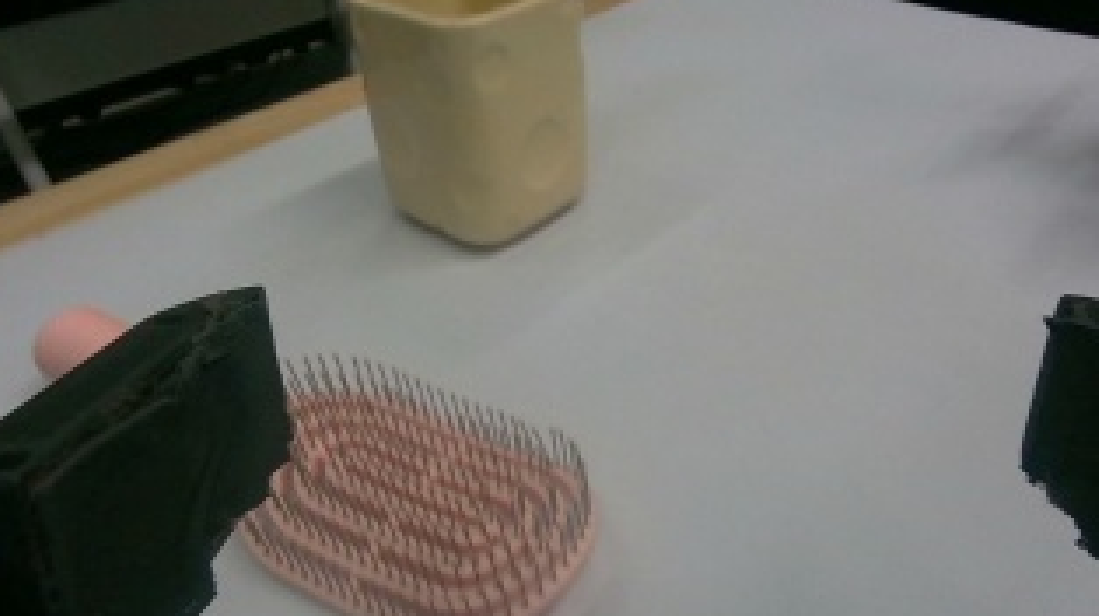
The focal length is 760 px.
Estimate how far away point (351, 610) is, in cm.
21.8
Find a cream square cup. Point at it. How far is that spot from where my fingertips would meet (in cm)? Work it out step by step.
Where the fingertips would meet: pixel (646, 341), depth: about 11.4 cm
Cream square cup: pixel (463, 22), depth: about 29.1 cm
Ahead = object depth - fingertip depth = 29.1 - 11.4 = 17.7 cm
Right of the fingertips: about -5.5 cm
Down from the fingertips: about -11.1 cm
Distance = sqrt(ahead^2 + right^2 + down^2) = sqrt(17.7^2 + (-5.5)^2 + (-11.1)^2) = 21.6 cm
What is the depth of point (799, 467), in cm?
25.5
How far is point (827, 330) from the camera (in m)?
0.310
